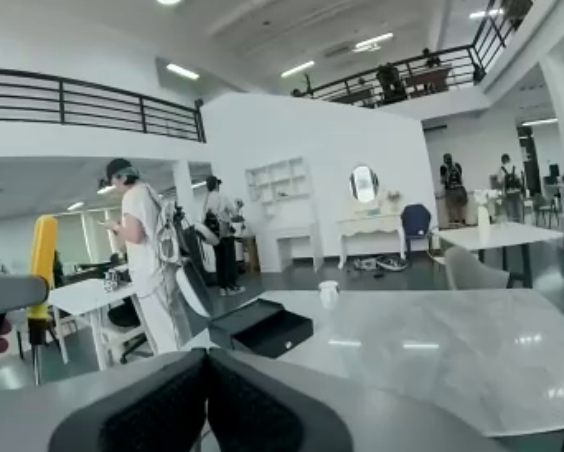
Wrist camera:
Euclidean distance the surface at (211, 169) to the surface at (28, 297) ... 5.10 meters
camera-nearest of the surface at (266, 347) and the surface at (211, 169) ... the surface at (266, 347)
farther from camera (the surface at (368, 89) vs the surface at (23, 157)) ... the surface at (368, 89)
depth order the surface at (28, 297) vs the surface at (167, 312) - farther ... the surface at (167, 312)
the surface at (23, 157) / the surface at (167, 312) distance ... 2.75 meters
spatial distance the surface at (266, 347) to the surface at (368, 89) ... 6.05 meters
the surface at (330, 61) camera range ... 6.97 meters
